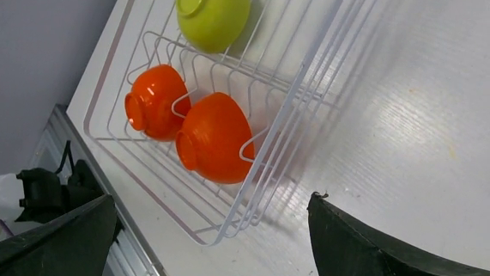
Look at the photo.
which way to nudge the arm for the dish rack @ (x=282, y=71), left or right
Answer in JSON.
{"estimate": "right"}

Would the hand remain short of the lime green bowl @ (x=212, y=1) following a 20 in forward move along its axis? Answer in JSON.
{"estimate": false}

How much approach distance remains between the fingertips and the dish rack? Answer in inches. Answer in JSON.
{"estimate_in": 11.4}

